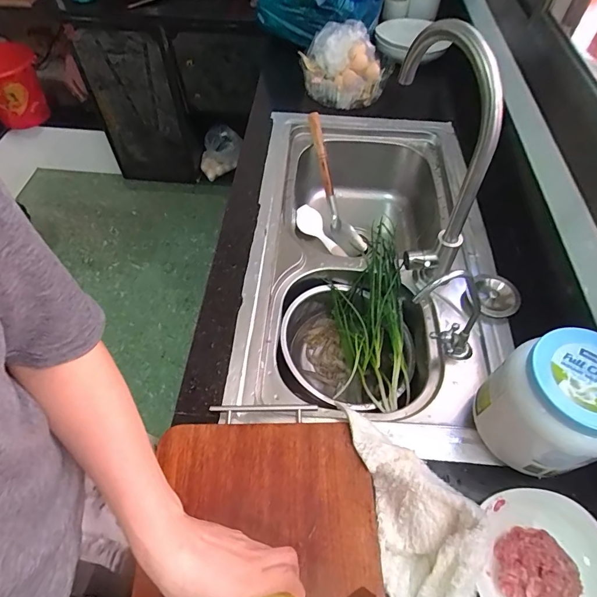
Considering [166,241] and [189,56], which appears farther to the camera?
[166,241]

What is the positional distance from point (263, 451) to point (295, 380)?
6.47 inches

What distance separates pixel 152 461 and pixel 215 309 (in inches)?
12.96

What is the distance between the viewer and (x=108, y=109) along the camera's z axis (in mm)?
1527

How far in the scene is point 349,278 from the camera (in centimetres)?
77.9

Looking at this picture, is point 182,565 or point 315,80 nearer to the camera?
point 182,565

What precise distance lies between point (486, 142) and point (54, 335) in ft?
1.92

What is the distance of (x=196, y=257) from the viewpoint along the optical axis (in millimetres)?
1707

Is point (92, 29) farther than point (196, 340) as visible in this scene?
Yes

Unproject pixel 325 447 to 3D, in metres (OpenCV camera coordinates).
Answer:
(0.035, 0.191, 0.518)

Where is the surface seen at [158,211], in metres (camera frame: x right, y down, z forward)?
(-0.635, -0.395, 1.835)

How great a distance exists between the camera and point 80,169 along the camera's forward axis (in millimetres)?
1876

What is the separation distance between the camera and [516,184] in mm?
742

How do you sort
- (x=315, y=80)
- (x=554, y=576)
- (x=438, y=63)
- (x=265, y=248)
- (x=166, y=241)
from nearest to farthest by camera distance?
(x=554, y=576)
(x=265, y=248)
(x=315, y=80)
(x=438, y=63)
(x=166, y=241)

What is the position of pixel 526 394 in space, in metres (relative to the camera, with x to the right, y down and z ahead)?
(0.261, 0.110, 0.462)

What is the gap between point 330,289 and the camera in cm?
79.4

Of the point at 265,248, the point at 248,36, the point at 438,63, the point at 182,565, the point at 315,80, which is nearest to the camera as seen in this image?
the point at 182,565

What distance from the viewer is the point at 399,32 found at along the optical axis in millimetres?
1362

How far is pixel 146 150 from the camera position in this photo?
1659mm

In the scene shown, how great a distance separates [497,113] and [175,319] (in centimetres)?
130.1

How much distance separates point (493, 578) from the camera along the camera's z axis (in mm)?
460

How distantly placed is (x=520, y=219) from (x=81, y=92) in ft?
6.82

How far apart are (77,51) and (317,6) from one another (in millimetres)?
914
